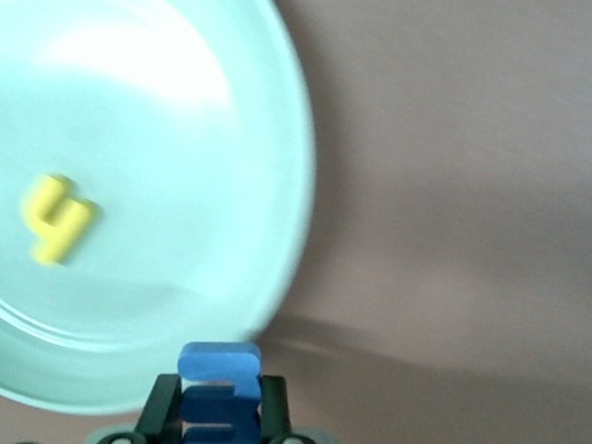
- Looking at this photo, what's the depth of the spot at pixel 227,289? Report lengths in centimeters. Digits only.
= 19.5
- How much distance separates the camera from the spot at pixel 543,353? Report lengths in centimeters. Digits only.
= 19.2
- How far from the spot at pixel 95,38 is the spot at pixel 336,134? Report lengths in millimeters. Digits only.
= 98
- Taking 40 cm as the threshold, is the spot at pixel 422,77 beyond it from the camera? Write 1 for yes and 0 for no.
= 0
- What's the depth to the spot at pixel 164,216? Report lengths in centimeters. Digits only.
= 20.1
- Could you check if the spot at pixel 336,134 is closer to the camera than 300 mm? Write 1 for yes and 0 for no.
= 1
